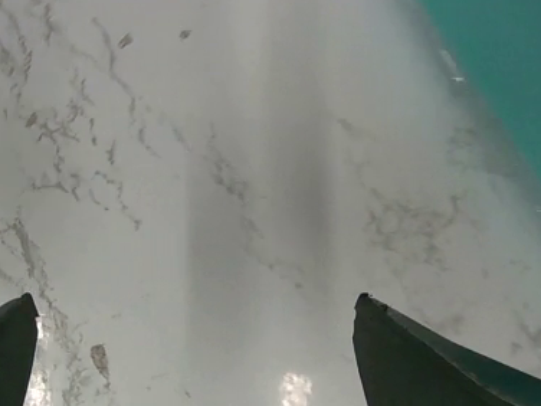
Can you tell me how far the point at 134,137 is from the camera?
250 millimetres

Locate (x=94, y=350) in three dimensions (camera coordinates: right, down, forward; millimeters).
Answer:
(-78, 66, 240)

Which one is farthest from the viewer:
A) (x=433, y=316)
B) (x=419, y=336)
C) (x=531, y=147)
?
(x=433, y=316)

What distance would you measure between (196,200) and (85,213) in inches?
1.98

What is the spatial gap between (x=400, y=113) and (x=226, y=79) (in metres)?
0.078

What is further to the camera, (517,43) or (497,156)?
(497,156)

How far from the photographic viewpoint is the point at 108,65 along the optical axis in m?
0.252

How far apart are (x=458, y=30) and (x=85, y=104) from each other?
0.520 feet

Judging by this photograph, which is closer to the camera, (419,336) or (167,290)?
(419,336)

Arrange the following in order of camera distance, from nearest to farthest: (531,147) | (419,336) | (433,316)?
(419,336), (531,147), (433,316)

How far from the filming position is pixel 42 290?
24.0 cm

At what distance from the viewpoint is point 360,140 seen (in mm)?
257

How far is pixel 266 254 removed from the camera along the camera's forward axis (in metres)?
0.249

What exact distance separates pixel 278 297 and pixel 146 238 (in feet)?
0.210

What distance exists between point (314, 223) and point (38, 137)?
0.428ft

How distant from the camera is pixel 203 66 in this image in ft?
0.837

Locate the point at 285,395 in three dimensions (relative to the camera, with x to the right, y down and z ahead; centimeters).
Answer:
(0.6, 8.4, 24.4)

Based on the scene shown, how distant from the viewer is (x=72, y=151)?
24.7 centimetres

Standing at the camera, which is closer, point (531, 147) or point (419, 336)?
point (419, 336)

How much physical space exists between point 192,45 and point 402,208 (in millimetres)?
118

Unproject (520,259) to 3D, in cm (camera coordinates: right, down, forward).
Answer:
(10.8, 2.5, 25.7)

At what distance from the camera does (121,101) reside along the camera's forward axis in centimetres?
25.1

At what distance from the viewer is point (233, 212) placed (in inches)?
9.84
